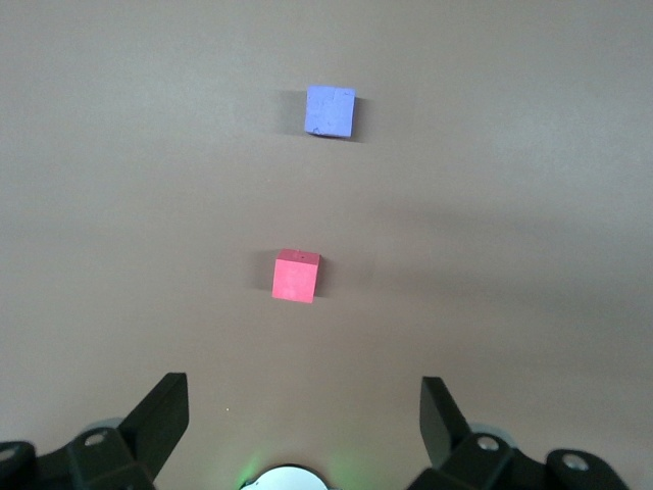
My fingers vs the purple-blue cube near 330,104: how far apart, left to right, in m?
Right by 0.010 m.
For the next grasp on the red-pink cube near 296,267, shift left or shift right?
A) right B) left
B
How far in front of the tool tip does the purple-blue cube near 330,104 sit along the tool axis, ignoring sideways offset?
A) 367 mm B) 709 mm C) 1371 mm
A
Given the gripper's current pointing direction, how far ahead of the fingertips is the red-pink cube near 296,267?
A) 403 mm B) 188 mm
A
